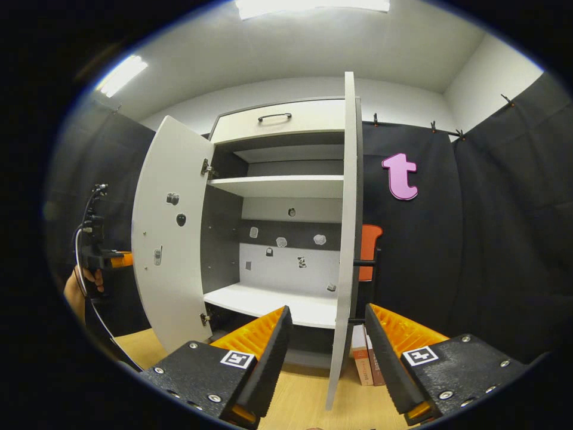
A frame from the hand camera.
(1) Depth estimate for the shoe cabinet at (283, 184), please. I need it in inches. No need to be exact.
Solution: 17 in
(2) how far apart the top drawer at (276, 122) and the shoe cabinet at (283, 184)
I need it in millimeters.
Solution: 190 mm
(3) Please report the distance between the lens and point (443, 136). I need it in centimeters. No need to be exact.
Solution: 56 cm
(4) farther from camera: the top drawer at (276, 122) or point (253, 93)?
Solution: Point (253, 93)
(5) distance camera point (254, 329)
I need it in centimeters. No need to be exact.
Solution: 10 cm
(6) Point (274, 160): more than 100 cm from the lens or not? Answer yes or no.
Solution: No
